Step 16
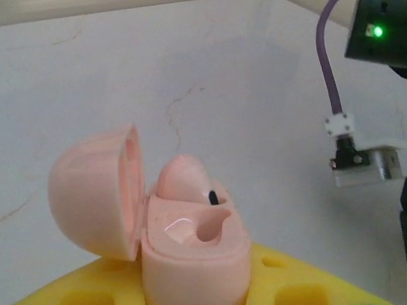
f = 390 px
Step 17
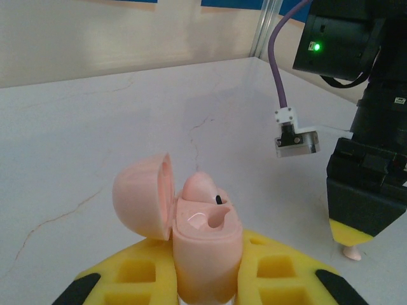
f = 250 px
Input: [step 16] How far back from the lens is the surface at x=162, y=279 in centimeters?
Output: It's 6.8 cm away.
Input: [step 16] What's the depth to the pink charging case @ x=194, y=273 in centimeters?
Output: That's 6.7 cm.
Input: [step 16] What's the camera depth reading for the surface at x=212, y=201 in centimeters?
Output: About 8.8 cm from the camera.
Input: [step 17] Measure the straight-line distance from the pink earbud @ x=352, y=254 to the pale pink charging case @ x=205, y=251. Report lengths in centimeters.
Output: About 26.4 cm.
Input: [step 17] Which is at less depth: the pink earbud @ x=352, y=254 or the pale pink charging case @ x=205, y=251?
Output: The pale pink charging case, by the look of it.
